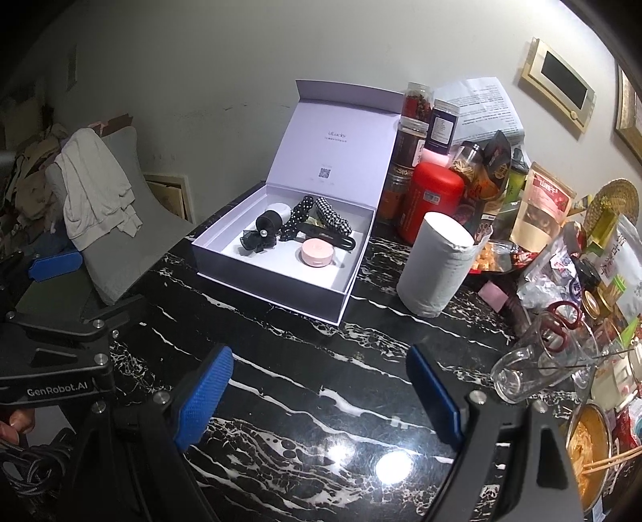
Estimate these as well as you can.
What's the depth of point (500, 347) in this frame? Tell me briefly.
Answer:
The z-distance from the camera to point (500, 347) is 29.7 cm.
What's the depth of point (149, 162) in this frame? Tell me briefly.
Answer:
The z-distance from the camera to point (149, 162) is 85.2 cm.
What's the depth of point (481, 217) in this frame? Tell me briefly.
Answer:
The z-distance from the camera to point (481, 217) is 35.3 cm.
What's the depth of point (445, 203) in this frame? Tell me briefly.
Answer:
The z-distance from the camera to point (445, 203) is 37.7 cm.
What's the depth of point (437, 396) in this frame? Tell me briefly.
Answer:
The z-distance from the camera to point (437, 396) is 7.7 cm.
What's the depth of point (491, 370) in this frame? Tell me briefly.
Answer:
The z-distance from the camera to point (491, 370) is 26.9 cm.
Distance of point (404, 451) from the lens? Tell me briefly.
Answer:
The camera sees point (404, 451) at a depth of 19.7 cm.
